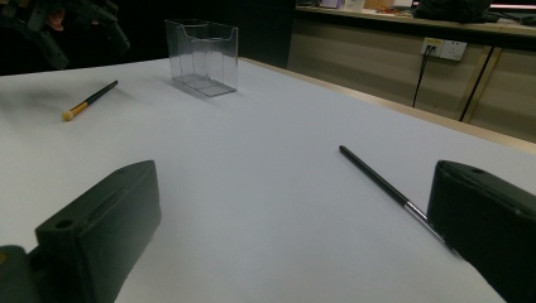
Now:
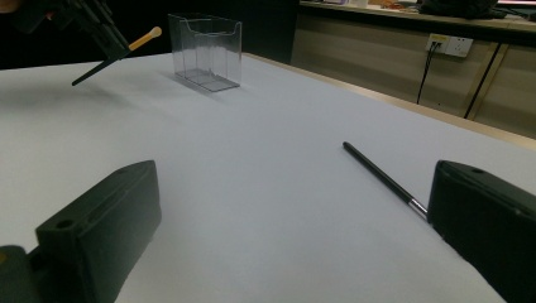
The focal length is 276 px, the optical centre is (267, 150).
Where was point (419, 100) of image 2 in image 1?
[415, 103]
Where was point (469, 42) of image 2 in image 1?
[463, 45]
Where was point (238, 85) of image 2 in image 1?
[234, 90]
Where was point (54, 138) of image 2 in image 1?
[51, 144]
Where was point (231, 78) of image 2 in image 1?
[228, 83]
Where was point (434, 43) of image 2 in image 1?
[428, 47]
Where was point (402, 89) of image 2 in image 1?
[398, 92]
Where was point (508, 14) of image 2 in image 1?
[501, 18]
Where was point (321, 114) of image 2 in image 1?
[318, 118]
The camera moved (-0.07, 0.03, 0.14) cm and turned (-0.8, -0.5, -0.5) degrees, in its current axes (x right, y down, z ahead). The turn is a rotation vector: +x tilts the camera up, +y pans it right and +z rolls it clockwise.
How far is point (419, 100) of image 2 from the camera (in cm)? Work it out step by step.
Match in image 1: (415, 103)
Lens distortion: small
With the camera's turn undone = (415, 103) rotated by (0.8, 0.5, 0.5) degrees = (419, 100)
Shift in x = 419 - 419 = 0 px, too small to triangulate
Depth by eye ≈ 142.1 cm
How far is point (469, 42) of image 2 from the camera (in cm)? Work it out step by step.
Match in image 1: (463, 45)
Lens distortion: small
With the camera's turn undone = (463, 45) rotated by (0.8, 0.5, 0.5) degrees = (469, 42)
Shift in x = 469 - 469 = 0 px, too small to triangulate
Depth by eye ≈ 117.1 cm
